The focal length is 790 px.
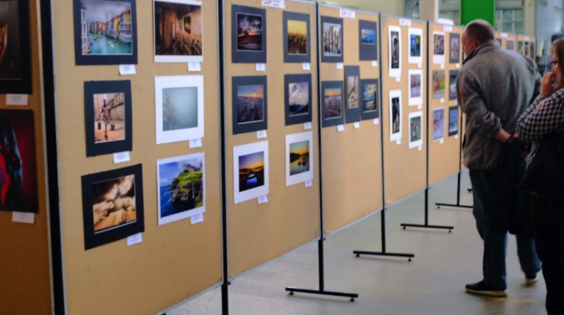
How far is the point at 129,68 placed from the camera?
10.7 feet

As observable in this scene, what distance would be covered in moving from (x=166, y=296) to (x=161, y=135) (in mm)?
758

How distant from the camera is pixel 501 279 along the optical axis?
5331 mm

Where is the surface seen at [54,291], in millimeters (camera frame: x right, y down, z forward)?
(-858, 506, 2961)

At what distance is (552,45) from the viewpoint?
4.19m

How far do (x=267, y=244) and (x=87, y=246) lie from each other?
1583 millimetres

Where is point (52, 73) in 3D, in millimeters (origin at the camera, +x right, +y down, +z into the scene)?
(-829, -302, 2839)

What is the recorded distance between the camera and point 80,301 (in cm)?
309

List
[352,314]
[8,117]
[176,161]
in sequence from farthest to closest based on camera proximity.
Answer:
[352,314] → [176,161] → [8,117]

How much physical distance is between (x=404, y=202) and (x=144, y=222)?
20.1ft

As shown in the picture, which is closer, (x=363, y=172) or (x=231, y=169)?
(x=231, y=169)

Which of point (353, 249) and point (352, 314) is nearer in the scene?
point (352, 314)

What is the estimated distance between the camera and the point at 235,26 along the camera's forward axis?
4.07 meters

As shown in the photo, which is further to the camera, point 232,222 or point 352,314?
point 352,314

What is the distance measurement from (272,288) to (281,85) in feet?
5.57

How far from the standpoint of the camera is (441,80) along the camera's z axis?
7.42m

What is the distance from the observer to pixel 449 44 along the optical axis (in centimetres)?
768

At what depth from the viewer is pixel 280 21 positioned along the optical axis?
14.7 ft

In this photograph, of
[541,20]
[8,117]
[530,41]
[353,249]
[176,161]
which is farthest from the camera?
[541,20]

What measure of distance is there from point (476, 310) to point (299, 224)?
1286 millimetres

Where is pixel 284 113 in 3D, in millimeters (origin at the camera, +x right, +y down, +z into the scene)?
(12, -255, 4600)

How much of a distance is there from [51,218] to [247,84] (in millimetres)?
1583

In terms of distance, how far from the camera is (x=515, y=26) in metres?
20.4
